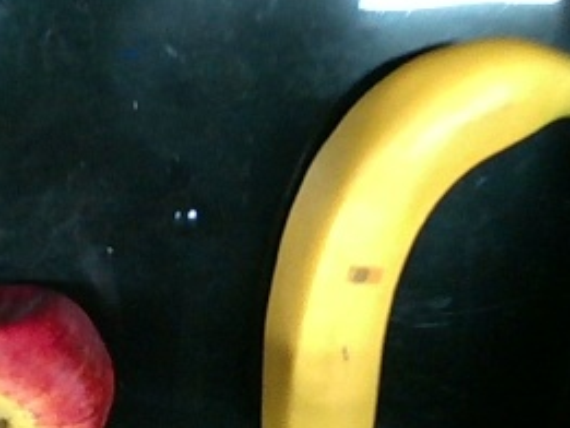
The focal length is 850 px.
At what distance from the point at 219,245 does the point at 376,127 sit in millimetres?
73

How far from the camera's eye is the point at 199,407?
314 millimetres

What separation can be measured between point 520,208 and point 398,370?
7.3cm

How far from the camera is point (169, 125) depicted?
0.29 m

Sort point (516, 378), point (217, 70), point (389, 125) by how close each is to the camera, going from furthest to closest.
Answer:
point (516, 378)
point (217, 70)
point (389, 125)

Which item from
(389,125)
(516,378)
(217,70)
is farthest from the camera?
(516,378)

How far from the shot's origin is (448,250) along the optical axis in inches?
12.42

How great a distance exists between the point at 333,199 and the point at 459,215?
0.215ft

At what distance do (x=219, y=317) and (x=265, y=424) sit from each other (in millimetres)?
41

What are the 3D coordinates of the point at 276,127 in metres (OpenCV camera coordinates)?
(-0.004, -0.030, 0.297)

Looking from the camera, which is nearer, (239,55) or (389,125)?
(389,125)

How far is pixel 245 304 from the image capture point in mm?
308

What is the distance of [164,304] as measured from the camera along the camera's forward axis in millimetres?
304

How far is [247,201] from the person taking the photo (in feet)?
0.99

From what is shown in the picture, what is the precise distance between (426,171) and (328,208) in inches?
1.23

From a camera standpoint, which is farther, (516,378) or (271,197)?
(516,378)

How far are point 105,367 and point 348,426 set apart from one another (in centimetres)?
8.1

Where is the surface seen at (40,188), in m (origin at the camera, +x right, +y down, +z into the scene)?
(-0.086, -0.009, 0.289)

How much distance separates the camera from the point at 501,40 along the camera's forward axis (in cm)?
28.2

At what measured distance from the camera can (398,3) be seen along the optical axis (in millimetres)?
294

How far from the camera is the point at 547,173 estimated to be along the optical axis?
0.32 meters

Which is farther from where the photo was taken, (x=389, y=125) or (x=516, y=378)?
(x=516, y=378)

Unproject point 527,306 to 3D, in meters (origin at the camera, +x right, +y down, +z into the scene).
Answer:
(0.086, 0.034, 0.324)
